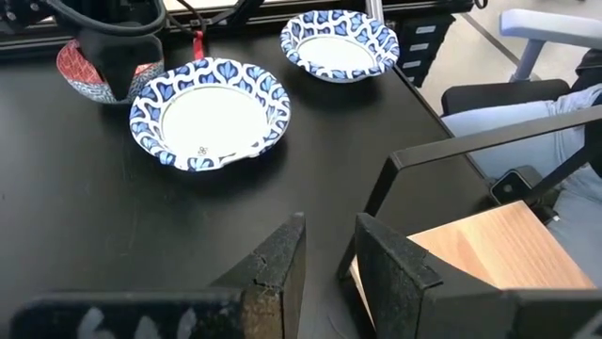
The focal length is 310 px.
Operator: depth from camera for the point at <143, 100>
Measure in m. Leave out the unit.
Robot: 0.358
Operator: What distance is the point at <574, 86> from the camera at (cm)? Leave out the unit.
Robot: 82.3
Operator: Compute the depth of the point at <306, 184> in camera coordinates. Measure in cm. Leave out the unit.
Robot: 35.7
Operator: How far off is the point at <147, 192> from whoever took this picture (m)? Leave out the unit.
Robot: 0.334
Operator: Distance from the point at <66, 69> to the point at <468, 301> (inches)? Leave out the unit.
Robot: 18.4
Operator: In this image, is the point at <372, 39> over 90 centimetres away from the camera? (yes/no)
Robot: no
